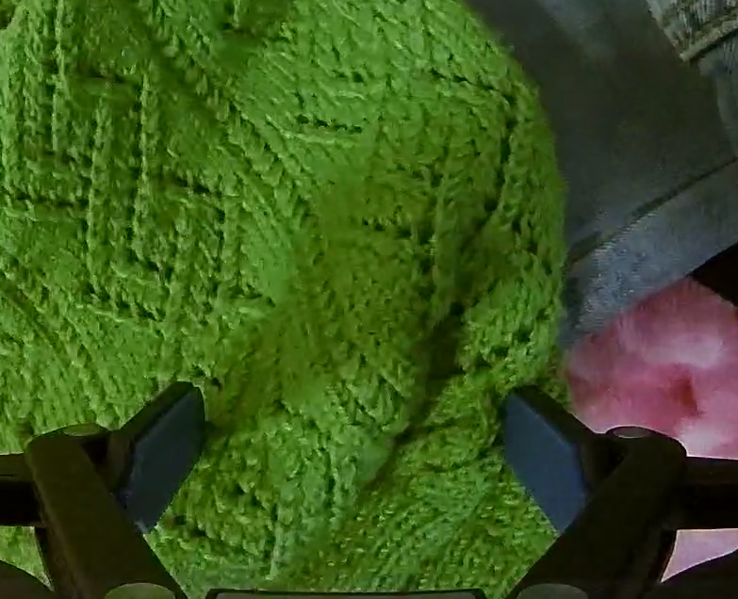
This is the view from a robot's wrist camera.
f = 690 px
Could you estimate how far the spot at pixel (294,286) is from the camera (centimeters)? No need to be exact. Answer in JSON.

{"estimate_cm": 15}

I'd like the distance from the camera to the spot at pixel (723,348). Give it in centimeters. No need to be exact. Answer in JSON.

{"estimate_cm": 17}

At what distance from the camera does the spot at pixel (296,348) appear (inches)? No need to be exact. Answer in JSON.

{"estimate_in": 6}

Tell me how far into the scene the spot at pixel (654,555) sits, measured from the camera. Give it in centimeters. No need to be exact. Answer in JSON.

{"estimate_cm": 7}

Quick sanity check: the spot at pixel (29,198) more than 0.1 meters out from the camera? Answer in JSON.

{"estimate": true}

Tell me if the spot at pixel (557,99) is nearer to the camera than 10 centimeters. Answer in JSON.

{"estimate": false}

